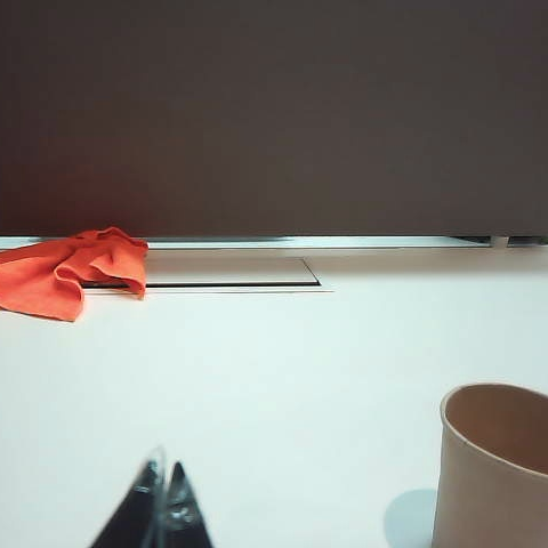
### Relative to the gripper, is the cup at <504, 480> on the left?
no

### Along the approach vector, what's the offset from the TCP to the cup at <504, 480>?
The remaining forward travel before the fingers are even with the cup at <504, 480> is 9.5 cm.

